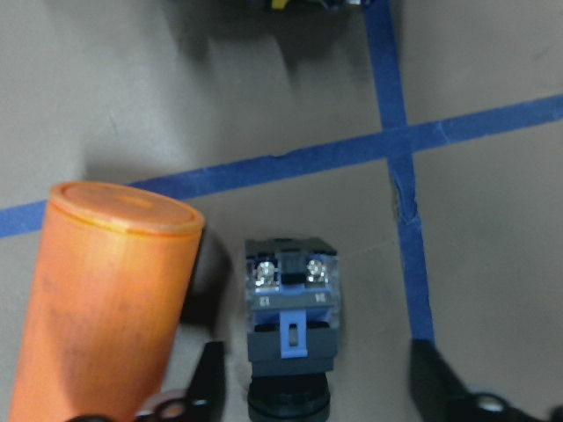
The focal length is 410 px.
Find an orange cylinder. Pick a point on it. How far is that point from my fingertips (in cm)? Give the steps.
Where the fingertips would meet: pixel (315, 358), depth: about 16.0 cm
Orange cylinder: pixel (118, 248), depth: about 11.0 cm
Forward = object depth - fingertip depth = 11.0 - 16.0 = -5.0 cm
Right of the fingertips: about -5.7 cm
Down from the fingertips: about -4.8 cm
Straight-line distance = sqrt(forward^2 + right^2 + down^2) = sqrt((-5.0)^2 + (-5.7)^2 + (-4.8)^2) = 9.0 cm
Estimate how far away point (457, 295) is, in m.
0.174
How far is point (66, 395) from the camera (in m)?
0.117
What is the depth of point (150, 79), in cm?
14.3
